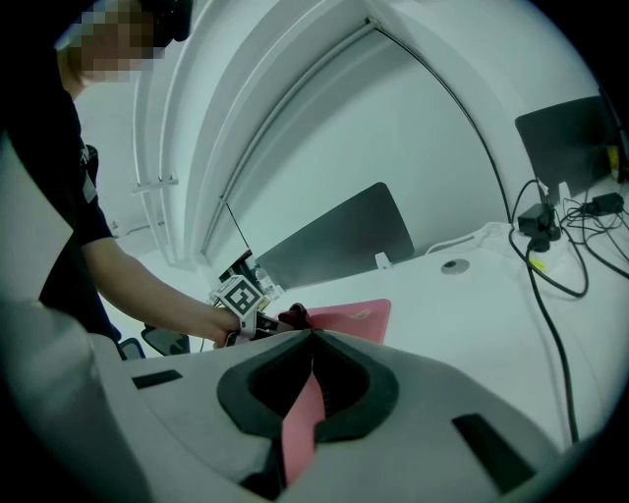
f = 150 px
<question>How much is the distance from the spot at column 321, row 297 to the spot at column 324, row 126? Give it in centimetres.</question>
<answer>80.5 cm.</answer>
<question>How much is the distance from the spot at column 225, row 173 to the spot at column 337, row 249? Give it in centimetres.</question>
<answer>122.8 cm.</answer>
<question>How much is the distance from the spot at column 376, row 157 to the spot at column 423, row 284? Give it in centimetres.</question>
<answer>56.1 cm.</answer>
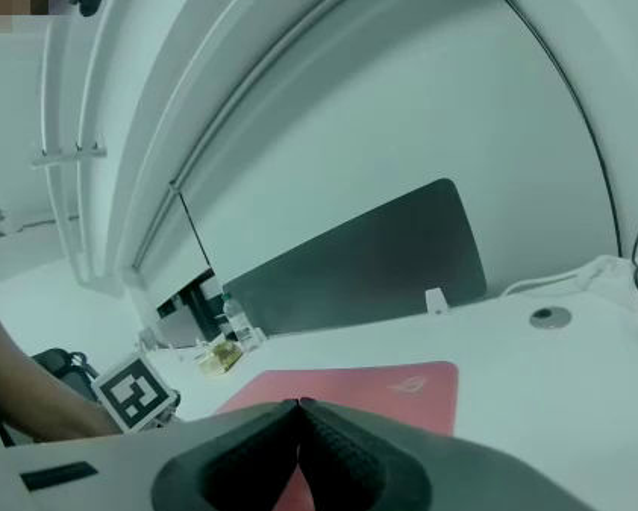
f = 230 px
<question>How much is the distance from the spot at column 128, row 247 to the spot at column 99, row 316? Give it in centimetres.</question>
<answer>142.5 cm.</answer>
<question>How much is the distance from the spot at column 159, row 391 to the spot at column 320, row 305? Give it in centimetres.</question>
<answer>46.8 cm.</answer>
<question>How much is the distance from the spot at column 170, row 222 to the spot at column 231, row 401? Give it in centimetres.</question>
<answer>155.2 cm.</answer>
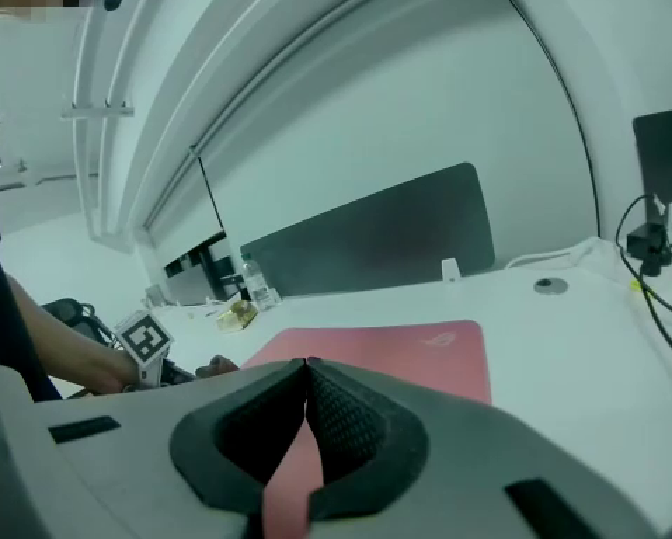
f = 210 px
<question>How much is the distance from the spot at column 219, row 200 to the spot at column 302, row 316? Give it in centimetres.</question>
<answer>105.1 cm.</answer>
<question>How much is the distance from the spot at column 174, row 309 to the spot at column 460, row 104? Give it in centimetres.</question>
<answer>205.4 cm.</answer>
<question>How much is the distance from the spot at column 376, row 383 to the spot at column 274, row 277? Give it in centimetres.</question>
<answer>72.0 cm.</answer>
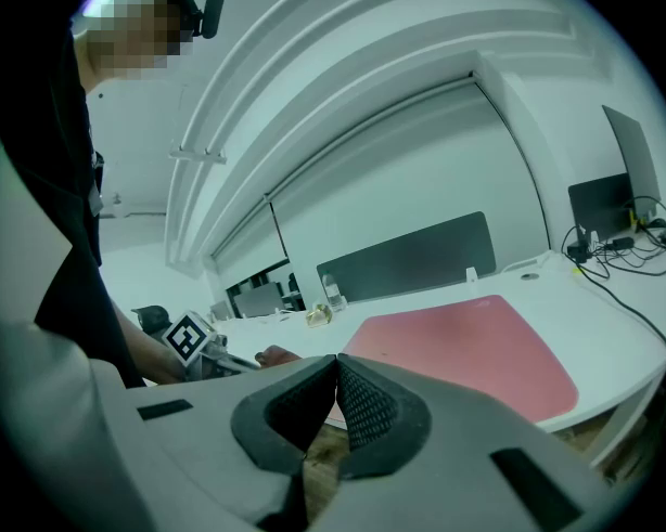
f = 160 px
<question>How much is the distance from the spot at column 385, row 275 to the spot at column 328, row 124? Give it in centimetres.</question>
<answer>98.4 cm.</answer>
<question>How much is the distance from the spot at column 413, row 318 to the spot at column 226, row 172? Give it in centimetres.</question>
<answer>175.8 cm.</answer>
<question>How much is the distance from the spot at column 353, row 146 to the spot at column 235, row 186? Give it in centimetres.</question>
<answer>114.7 cm.</answer>
